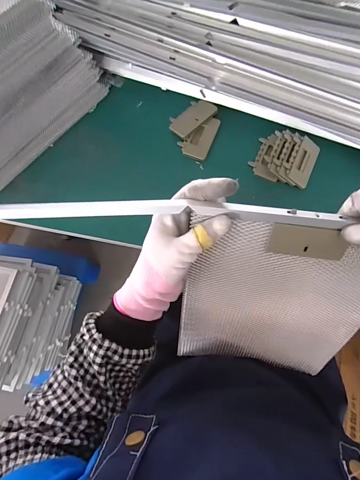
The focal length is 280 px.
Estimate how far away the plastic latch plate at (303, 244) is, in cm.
30.3
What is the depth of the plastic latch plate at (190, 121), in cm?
51.9
